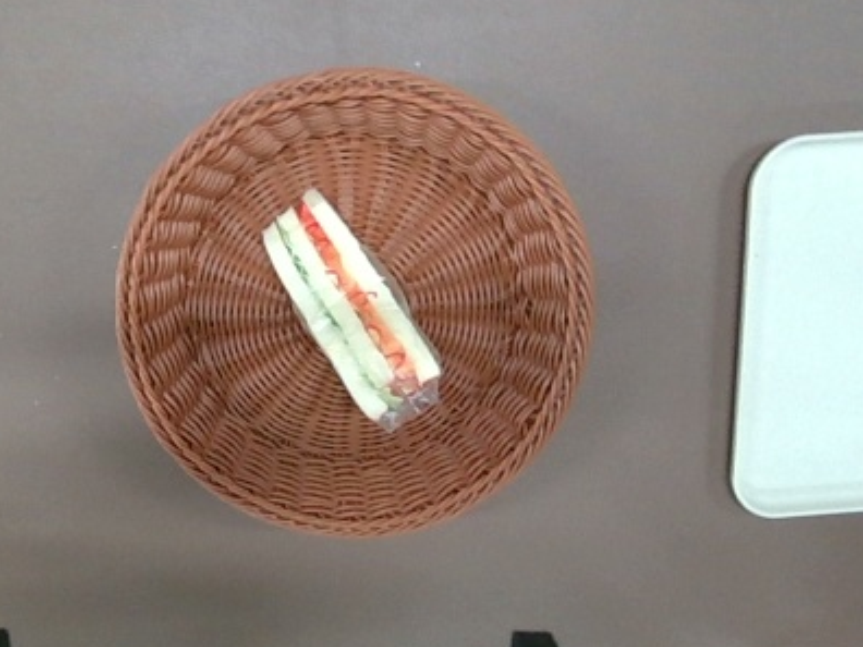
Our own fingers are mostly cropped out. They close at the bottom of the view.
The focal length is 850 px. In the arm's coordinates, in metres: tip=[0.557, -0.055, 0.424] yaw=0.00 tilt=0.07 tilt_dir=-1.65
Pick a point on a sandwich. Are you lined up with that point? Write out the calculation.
Sandwich: at (354, 310)
Spot straight below the gripper: (308, 327)
Offset right in the picture ≈ 0.026 m
Offset up in the picture ≈ 0.011 m
Picture right, in the arm's axes = (cos(yaw), sin(yaw)) = (cos(0.00), sin(0.00)) = (1.000, 0.000)
Picture up, in the arm's axes = (-sin(yaw), cos(yaw)) = (0.000, 1.000)
Move = offset right * picture right + offset up * picture up = 0.026 * (1.000, 0.000) + 0.011 * (0.000, 1.000) = (0.026, 0.011) m
Goal = tip + move = (0.557, -0.055) + (0.026, 0.011) = (0.583, -0.044) m
Distance to move = sqrt(0.026^2 + 0.011^2) = 0.028 m
Lined up (within 0.02 m)? 0.028 >= 0.02, so no
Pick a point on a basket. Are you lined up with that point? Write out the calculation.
Basket: at (197, 386)
Spot straight below the gripper: (308, 327)
Offset right in the picture ≈ -0.077 m
Offset up in the picture ≈ -0.052 m
Picture right, in the arm's axes = (cos(yaw), sin(yaw)) = (cos(0.00), sin(0.00)) = (1.000, 0.000)
Picture up, in the arm's axes = (-sin(yaw), cos(yaw)) = (0.000, 1.000)
Move = offset right * picture right + offset up * picture up = -0.077 * (1.000, 0.000) + (-0.052) * (0.000, 1.000) = (-0.077, -0.052) m
Goal = tip + move = (0.557, -0.055) + (-0.077, -0.052) = (0.480, -0.107) m
Distance to move = sqrt((-0.077)^2 + (-0.052)^2) = 0.093 m
Lined up (within 0.02 m)? 0.093 >= 0.02, so no
